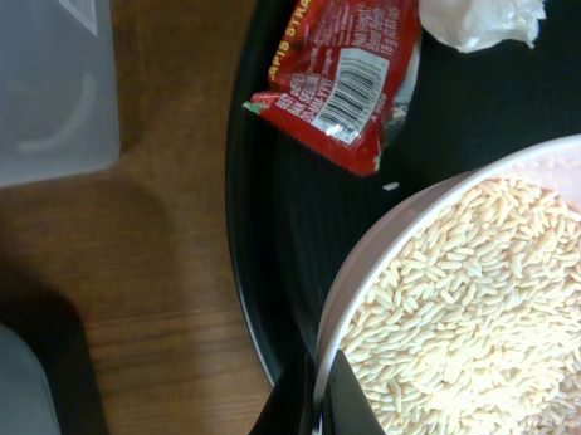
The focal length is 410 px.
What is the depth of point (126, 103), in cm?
15.6
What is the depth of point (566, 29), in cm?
16.4
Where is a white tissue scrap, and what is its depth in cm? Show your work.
Position in the image: (469, 24)
Endpoints: (423, 26), (537, 26)
Apparent span = 537 - 423 = 114 px
True span: about 3.8 cm
Distance = focal length * true span / apparent span = 410 * 3.8 / 114 = 13.7 cm
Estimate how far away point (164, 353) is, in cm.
16.9
